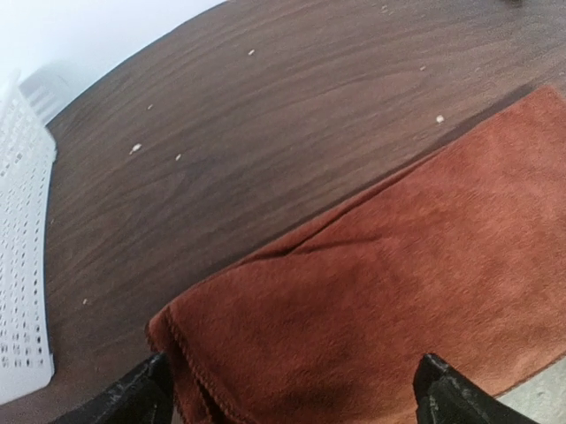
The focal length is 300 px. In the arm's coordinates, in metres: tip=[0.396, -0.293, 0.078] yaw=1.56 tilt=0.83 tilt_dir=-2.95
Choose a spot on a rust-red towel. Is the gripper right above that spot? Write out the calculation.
Rust-red towel: pixel (440, 261)
Going straight down, the gripper lands at: (315, 362)
Offset right in the image ≈ 0.069 m
Offset up in the image ≈ 0.049 m
Image right, in the arm's axes = (cos(yaw), sin(yaw)) = (cos(1.56), sin(1.56)) = (0.011, 1.000)
Image up, in the arm's axes = (-sin(yaw), cos(yaw)) = (-1.000, 0.011)
Move = offset right × image right + offset up × image up = 0.069 × (0.011, 1.000) + 0.049 × (-1.000, 0.011) = (-0.048, 0.070) m
Target = tip + move = (0.396, -0.293) + (-0.048, 0.070) = (0.348, -0.223) m
Distance to move = √((-0.048)² + 0.070²) = 0.085 m
Lined up (within 0.02 m)? 0.085 ≥ 0.02, so no
